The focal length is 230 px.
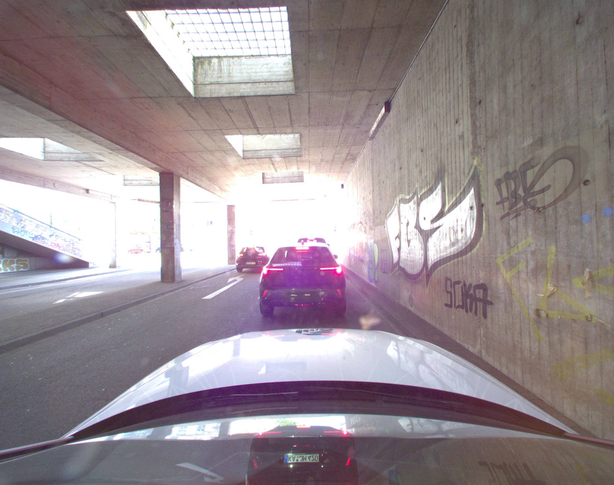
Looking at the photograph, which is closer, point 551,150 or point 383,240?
point 551,150

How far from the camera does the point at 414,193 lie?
4483 mm

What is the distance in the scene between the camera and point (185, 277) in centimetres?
982

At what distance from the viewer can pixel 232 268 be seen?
43.9 ft

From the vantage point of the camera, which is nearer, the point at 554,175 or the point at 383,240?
the point at 554,175

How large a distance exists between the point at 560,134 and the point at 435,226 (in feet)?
6.42

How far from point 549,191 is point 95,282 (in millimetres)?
13847

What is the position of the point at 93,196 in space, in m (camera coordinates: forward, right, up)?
(14.07, -13.32, 2.70)

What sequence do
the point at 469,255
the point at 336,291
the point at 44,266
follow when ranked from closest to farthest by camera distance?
the point at 469,255 < the point at 336,291 < the point at 44,266

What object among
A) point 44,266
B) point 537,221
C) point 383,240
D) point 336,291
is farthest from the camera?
point 44,266

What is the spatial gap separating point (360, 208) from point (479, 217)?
21.2 feet

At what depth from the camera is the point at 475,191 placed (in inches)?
111

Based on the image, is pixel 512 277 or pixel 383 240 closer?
pixel 512 277

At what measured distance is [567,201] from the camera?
72.2 inches

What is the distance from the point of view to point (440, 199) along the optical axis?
3.59 metres

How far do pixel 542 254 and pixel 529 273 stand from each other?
225mm

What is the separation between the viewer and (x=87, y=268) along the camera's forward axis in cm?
1531

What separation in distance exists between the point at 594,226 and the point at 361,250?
296 inches

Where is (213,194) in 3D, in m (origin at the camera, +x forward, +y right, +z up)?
(12.13, -5.18, 2.45)

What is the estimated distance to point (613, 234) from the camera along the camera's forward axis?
5.13 feet

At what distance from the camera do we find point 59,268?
15443 millimetres

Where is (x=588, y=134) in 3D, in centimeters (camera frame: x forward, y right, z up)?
(168, 203, 77)

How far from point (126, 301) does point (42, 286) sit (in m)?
7.46
